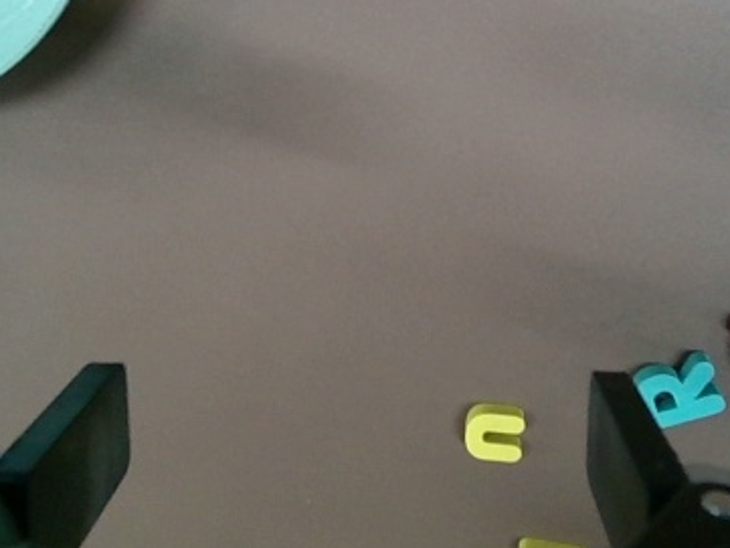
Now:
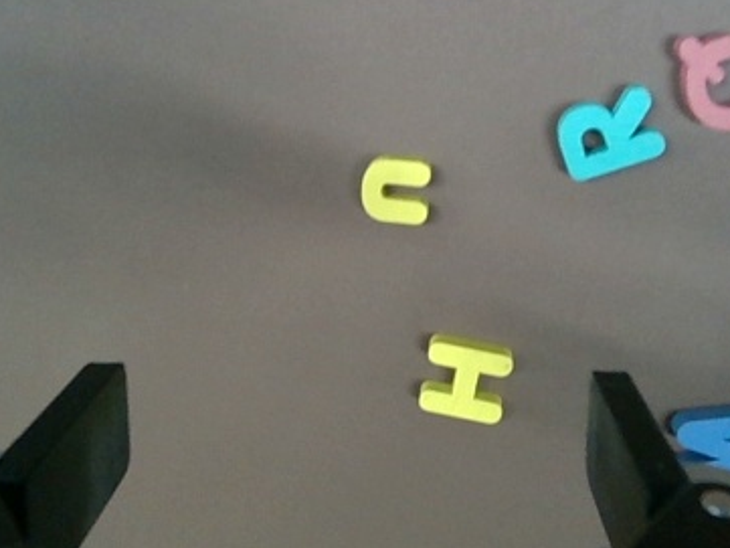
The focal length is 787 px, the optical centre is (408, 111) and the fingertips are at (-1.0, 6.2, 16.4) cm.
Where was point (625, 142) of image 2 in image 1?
[692, 405]
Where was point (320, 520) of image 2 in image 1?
out of view
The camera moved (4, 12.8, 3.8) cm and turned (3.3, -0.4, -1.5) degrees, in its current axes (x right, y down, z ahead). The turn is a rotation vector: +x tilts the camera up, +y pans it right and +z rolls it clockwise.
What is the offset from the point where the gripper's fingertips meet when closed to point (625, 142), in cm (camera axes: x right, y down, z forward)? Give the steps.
Same point in image 1: (692, 405)
Lens distortion: small
With the camera's turn undone = (692, 405) rotated by (-3.3, 0.4, 1.5) degrees = (697, 466)
Disparity in y = 466 − 142 = 324 px
Pixels from centre = 466 − 111 = 355 px
Depth = (focal length × move down − pixels from centre × move ahead) / disparity = (787 × 12.8 − 355 × 3.8) / 324 = (10073.6 − 1349) / 324 = 8724.6 / 324 = 26.9 cm
Right of the camera = (x − centre x) × depth / focal length = (625 − 408) × 26.9 / 787 = 7.4 cm
Down from the camera = (y − centre y) × depth / focal length = (142 − 111) × 26.9 / 787 = 1.1 cm
From the fingertips = (right, down, depth) − fingertips = (7.4, 1.1, 26.9) − (-1.0, 6.2, 16.4) = (8.4, -5.1, 10.5) cm
Is that point where the fingertips would close? no
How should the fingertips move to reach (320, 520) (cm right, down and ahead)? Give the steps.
Same point in image 1: out of view, so can't triangulate
Depth by eye ≈ 32.2 cm
Right of the camera ≈ -3.6 cm
Down from the camera ≈ 16.9 cm
From the fingertips = (right, down, depth) − fingertips = (-3.6, 16.9, 32.2) − (-1.0, 6.2, 16.4) = (-2.6, 10.7, 15.8) cm
Is that point where the fingertips would close? no
